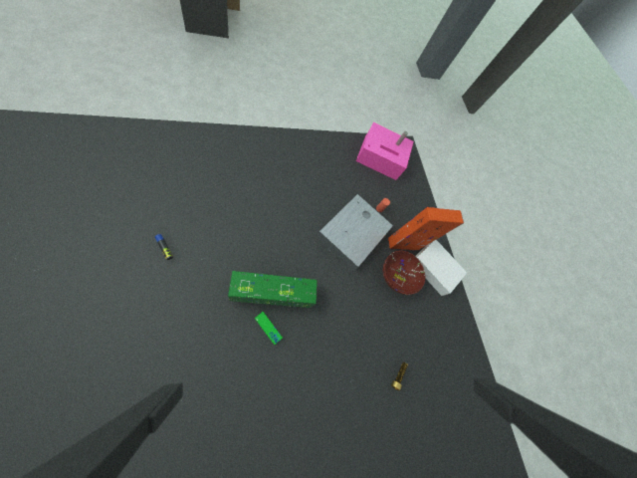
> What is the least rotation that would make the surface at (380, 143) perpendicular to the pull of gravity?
6°
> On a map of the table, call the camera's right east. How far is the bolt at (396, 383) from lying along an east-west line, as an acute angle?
57°
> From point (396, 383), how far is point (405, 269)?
202 millimeters
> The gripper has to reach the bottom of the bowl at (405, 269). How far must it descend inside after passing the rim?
26 millimeters
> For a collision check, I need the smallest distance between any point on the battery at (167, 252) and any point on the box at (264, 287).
100 millimeters
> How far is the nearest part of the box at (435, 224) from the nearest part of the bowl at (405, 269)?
15 millimeters
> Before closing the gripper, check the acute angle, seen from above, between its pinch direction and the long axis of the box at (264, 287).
3°
